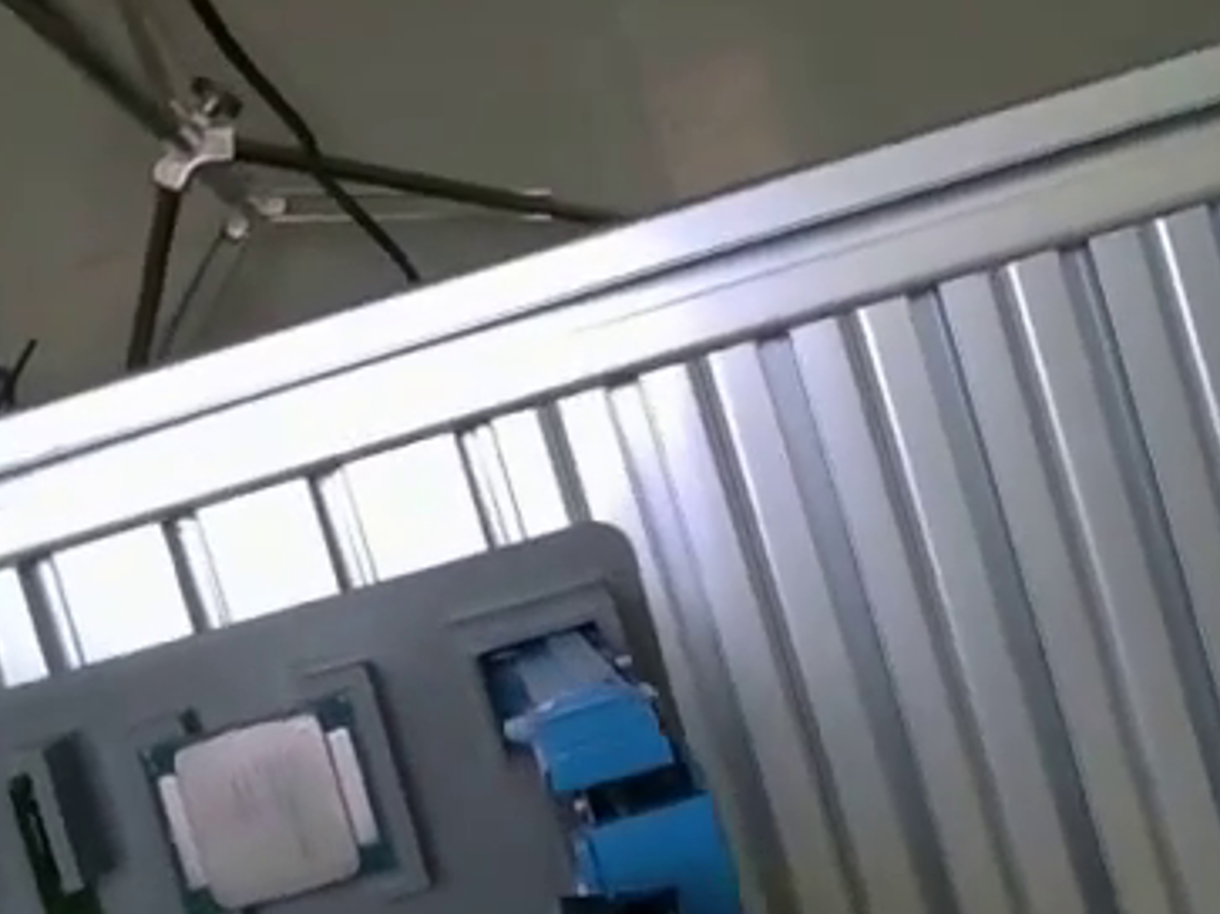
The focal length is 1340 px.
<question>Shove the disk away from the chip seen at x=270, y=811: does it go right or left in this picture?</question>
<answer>Right</answer>
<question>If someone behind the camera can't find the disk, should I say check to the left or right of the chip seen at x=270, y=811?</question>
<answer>Right</answer>
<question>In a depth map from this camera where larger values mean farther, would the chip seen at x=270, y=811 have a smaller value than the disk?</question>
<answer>No</answer>
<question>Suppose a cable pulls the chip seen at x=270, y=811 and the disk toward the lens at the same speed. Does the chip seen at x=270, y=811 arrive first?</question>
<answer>No</answer>
